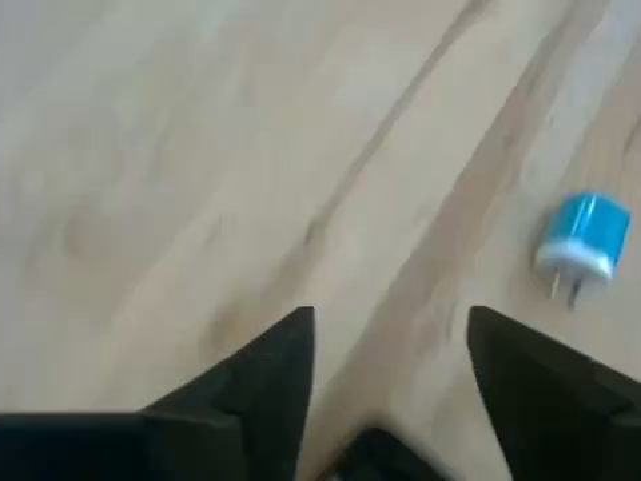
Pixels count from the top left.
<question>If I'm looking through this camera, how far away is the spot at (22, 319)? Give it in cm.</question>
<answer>About 18.0 centimeters</answer>
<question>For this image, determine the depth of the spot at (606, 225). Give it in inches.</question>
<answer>About 7.2 inches</answer>
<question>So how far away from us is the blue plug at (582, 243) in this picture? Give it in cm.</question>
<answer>About 18.0 centimeters</answer>
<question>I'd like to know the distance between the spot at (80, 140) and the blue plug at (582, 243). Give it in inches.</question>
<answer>About 8.8 inches</answer>
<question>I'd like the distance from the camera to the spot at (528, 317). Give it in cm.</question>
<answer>About 20.1 centimeters</answer>
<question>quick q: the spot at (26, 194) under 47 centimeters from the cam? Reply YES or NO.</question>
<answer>YES</answer>
